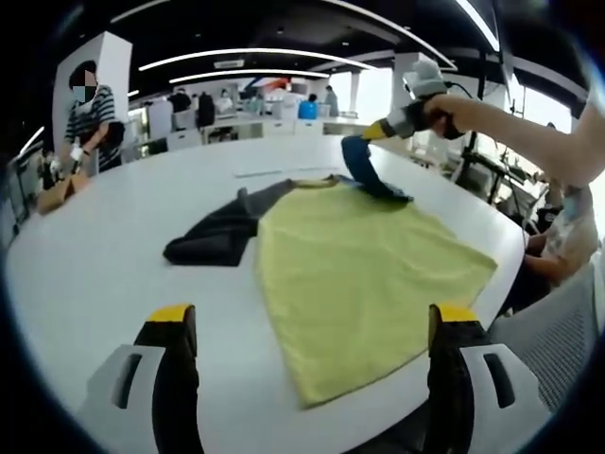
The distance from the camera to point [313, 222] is 0.34 m.
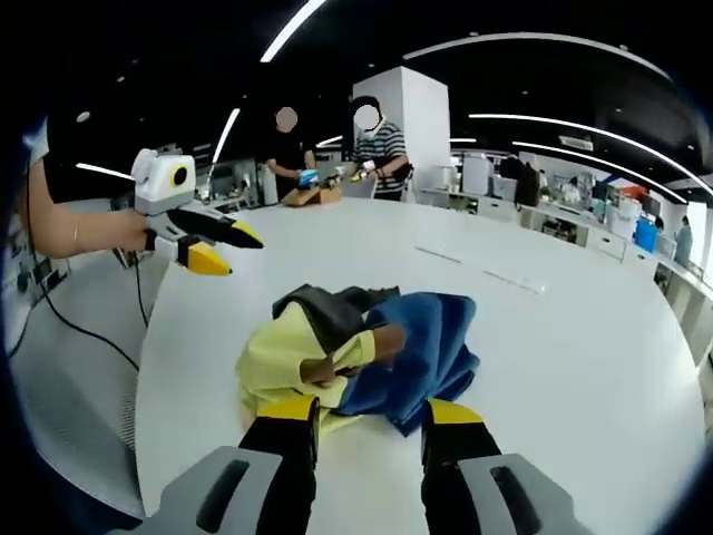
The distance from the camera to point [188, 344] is 0.25 m.
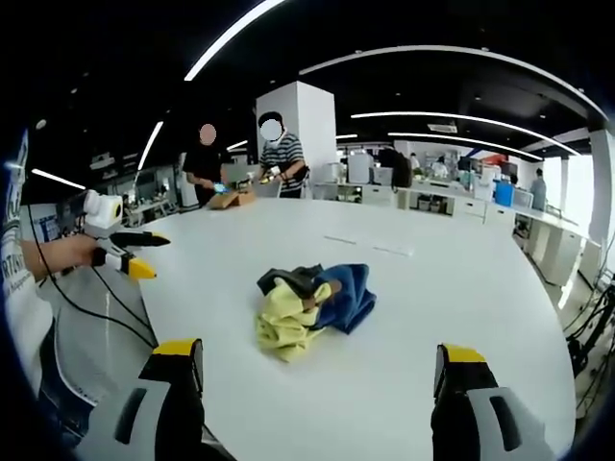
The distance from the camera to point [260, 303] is 0.37 m.
